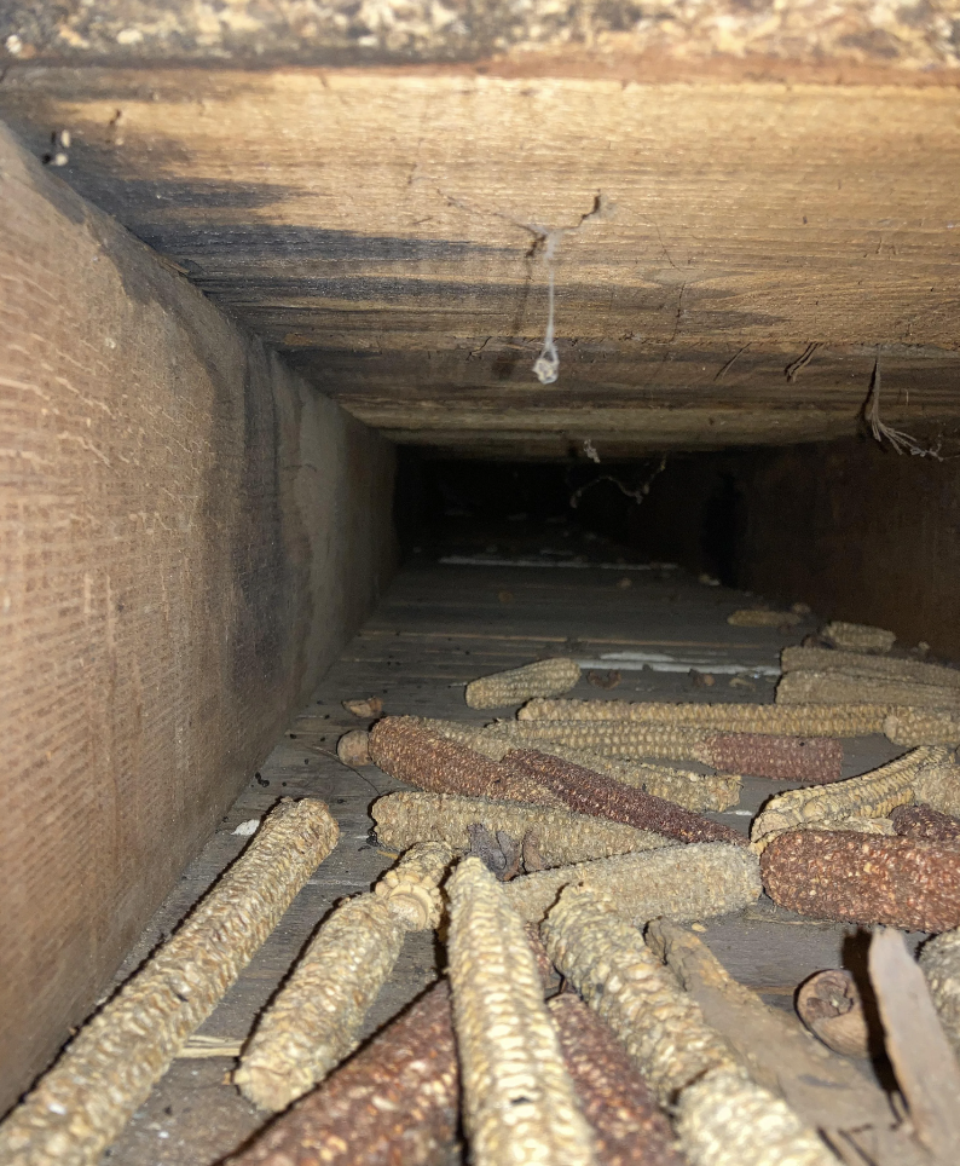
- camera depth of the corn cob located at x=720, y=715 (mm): 485
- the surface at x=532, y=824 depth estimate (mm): 355
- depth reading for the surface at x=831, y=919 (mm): 329
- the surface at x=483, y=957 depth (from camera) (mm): 264
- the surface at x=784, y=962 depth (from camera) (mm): 312
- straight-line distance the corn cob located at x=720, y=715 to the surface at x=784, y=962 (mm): 183
